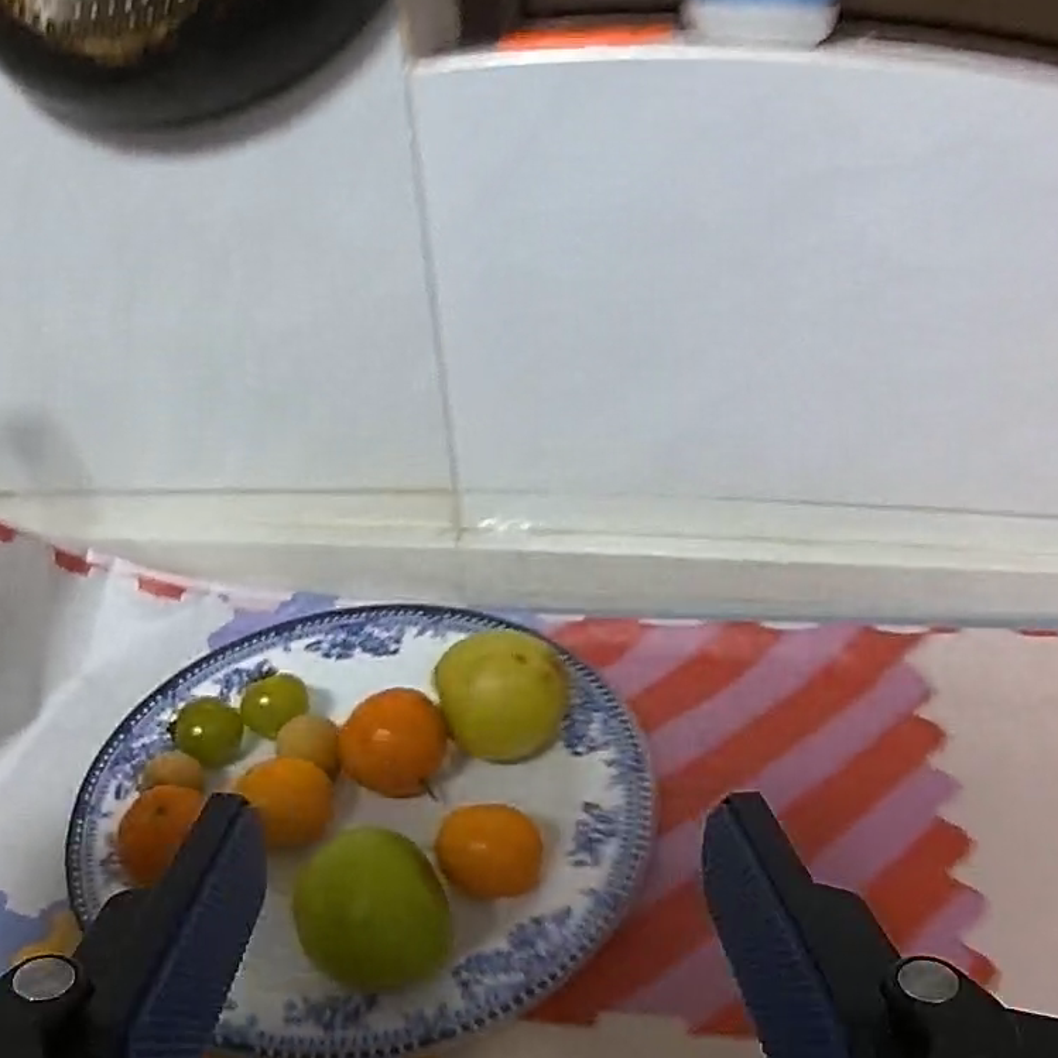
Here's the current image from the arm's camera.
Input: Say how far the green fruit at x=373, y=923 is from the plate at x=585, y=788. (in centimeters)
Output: That's roughly 10.2 centimeters.
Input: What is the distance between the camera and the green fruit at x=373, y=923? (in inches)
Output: Depth: 9.1 inches.
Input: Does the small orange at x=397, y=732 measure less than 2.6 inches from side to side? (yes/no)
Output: yes
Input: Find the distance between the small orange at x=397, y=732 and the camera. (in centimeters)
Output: That's 30.2 centimeters.
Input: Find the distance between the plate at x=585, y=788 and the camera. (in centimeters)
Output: That's 30.4 centimeters.
